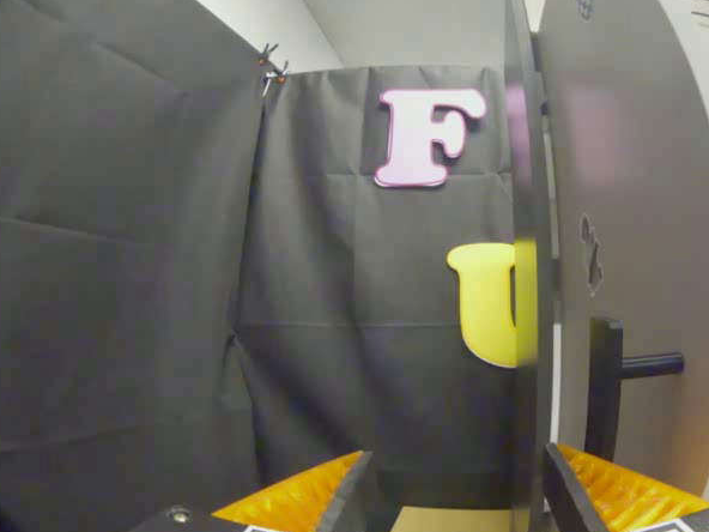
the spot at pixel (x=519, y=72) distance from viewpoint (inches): 14
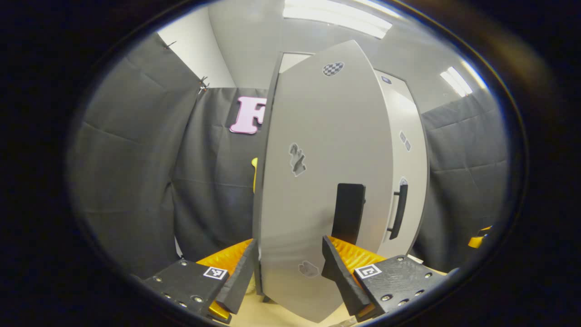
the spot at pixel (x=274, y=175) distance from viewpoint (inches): 12
